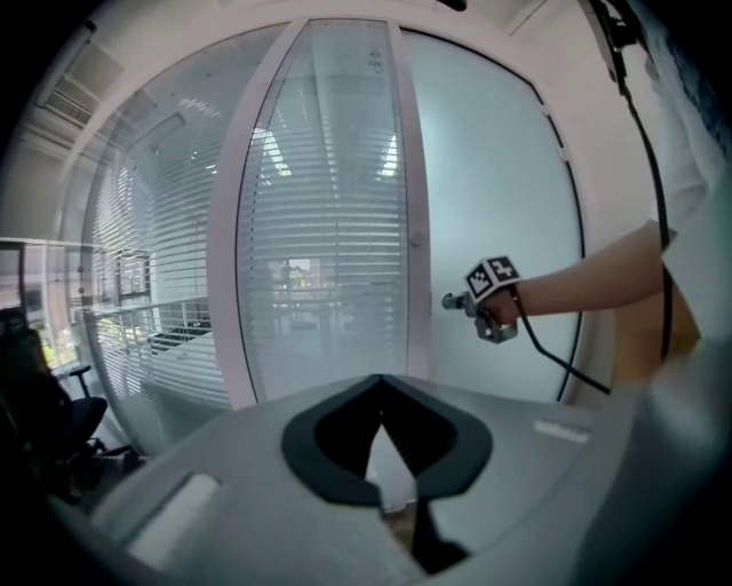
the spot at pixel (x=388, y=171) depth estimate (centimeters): 33.7
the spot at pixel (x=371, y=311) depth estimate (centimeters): 36.3
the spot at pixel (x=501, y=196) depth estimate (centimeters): 39.7
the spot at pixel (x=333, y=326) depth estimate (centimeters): 35.6
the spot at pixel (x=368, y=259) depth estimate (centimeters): 35.2
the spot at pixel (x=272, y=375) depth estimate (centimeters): 34.8
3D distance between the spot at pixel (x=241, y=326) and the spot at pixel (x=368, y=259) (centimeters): 31.5
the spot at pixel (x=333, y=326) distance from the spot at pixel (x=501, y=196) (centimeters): 58.3
